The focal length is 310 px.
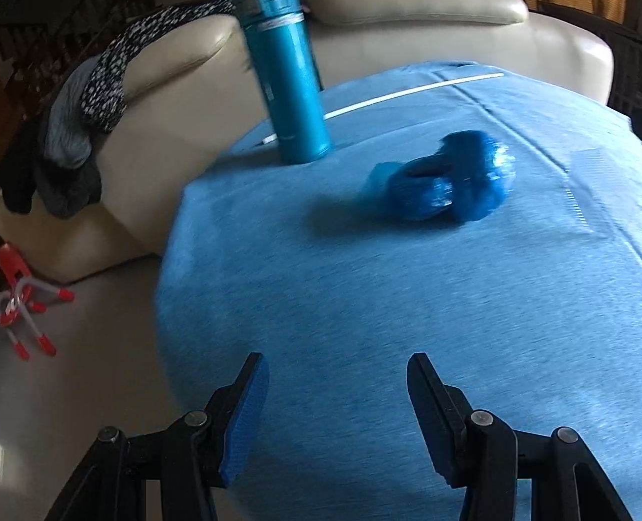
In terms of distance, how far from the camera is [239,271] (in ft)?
0.798

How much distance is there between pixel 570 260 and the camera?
0.179m

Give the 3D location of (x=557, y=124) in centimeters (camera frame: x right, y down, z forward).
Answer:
(35.7, -21.8, 33.1)

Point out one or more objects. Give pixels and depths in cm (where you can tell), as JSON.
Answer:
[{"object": "teal thermos bottle", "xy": [283, 69], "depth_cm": 26.7}, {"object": "crumpled blue plastic bag", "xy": [445, 178], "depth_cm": 20.1}, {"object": "blue tablecloth", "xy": [386, 317], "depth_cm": 18.6}, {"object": "cream sofa", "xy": [411, 13]}, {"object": "clear plastic sheet", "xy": [586, 193]}]

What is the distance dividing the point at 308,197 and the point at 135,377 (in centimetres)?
105.6

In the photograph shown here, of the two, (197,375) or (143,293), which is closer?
(197,375)

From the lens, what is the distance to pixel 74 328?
1.184 metres

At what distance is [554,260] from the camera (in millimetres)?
183

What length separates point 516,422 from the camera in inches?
4.78

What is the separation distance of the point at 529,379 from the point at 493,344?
0.032m

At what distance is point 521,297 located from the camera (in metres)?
0.171

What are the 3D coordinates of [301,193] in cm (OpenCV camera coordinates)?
(-2.0, -6.6, 30.0)

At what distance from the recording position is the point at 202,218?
31.2 centimetres

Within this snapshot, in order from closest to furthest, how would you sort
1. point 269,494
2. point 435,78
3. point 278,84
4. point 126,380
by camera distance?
1. point 269,494
2. point 278,84
3. point 435,78
4. point 126,380

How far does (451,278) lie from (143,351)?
116.8cm

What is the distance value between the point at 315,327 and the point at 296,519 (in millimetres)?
119

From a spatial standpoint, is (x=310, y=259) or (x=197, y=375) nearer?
(x=197, y=375)

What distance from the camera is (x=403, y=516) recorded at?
10.5cm
